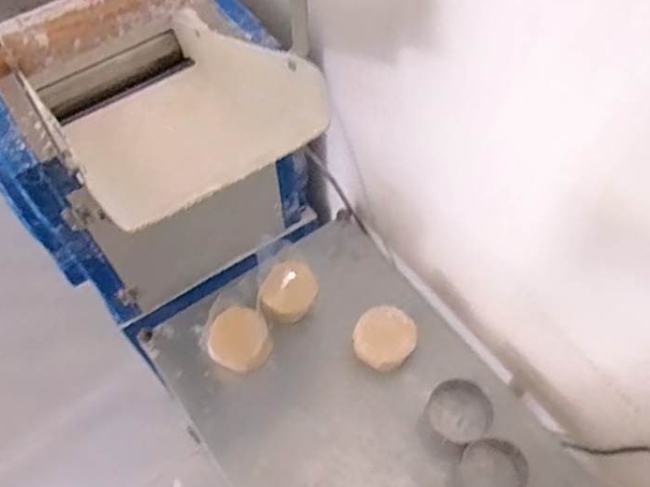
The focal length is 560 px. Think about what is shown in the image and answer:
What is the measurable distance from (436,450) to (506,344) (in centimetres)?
17.3

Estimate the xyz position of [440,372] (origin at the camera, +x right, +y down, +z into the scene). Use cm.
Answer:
(16.4, 18.5, 79.8)

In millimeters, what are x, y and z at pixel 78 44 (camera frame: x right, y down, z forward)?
(-170, -135, 393)

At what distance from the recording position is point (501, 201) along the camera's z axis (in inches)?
26.32

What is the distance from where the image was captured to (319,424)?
0.76m

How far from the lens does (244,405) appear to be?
0.77 m

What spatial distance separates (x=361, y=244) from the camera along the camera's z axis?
2.998ft

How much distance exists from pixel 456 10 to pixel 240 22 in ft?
0.99

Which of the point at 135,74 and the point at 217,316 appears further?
the point at 135,74

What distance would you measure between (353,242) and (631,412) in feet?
1.50

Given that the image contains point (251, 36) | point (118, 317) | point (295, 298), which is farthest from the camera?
point (118, 317)

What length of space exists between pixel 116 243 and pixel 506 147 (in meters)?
0.53

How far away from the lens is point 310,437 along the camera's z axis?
0.75 meters

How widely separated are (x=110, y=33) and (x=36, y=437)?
1.44 metres

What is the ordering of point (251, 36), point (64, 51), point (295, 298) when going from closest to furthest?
point (64, 51), point (251, 36), point (295, 298)

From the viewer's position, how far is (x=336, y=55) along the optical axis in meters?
0.77

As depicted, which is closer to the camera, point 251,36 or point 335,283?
point 251,36

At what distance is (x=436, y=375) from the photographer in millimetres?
795

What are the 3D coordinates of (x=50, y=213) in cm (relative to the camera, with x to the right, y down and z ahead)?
(-34.1, -3.5, 69.3)

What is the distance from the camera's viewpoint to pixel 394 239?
2.968 feet

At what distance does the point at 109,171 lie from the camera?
23.95 inches

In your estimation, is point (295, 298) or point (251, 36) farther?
point (295, 298)

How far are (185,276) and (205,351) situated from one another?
200 mm
